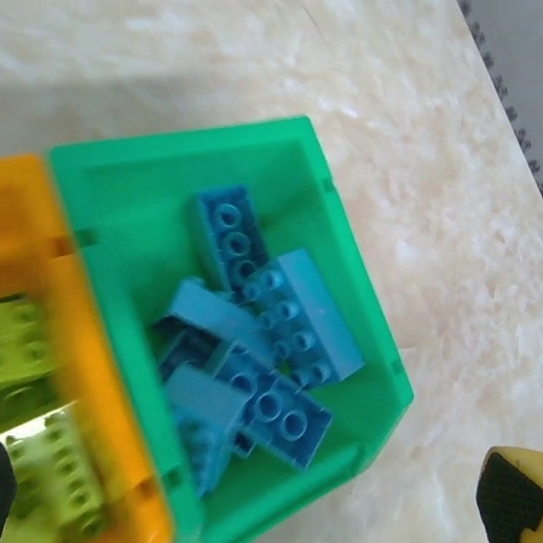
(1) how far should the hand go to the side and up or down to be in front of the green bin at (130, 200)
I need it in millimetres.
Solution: left: 53 millimeters; up: 14 millimeters
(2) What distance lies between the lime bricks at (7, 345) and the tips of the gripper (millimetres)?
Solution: 134 millimeters
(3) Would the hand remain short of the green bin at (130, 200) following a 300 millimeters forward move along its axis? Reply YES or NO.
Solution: NO
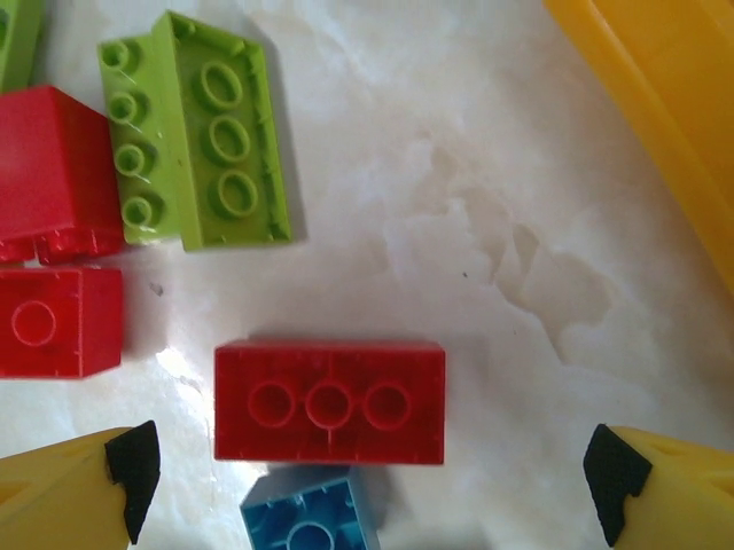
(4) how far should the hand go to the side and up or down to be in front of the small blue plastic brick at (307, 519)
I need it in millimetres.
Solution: left: 17 millimeters; down: 41 millimeters
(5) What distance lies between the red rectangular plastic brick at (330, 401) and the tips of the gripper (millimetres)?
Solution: 32 millimeters
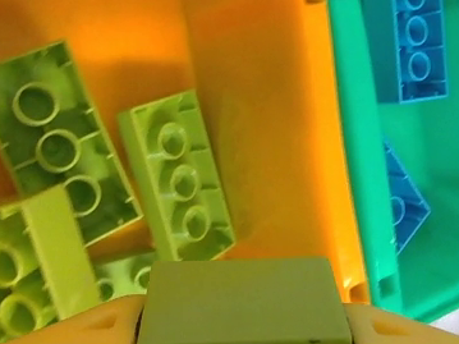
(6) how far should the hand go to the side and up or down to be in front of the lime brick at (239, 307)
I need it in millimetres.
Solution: left: 1 millimeter; up: 15 millimeters
